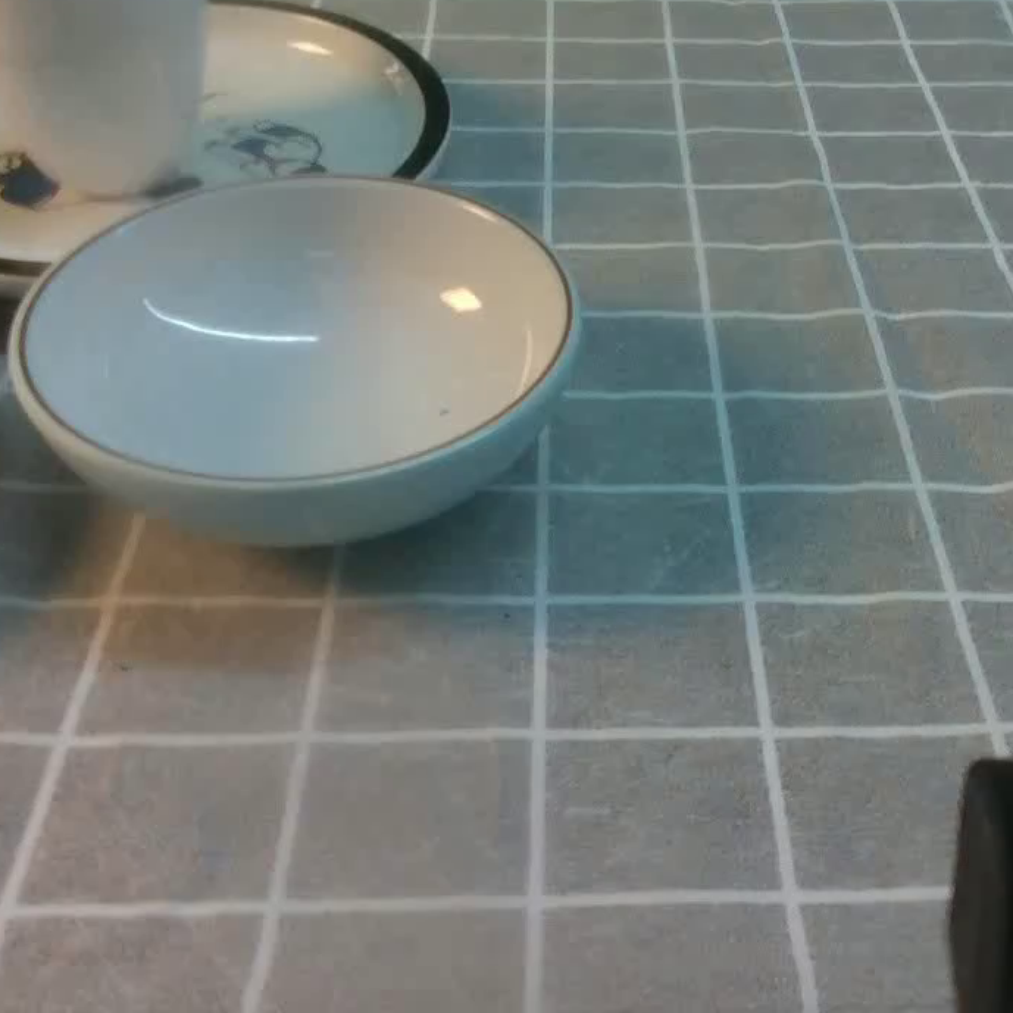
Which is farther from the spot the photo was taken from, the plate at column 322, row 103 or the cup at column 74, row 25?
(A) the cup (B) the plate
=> B
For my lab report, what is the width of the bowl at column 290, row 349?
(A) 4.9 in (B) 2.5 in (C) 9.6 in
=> A
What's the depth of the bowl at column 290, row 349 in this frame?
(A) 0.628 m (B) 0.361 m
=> B
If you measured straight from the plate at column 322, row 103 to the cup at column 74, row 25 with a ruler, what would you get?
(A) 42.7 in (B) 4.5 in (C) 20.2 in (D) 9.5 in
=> B
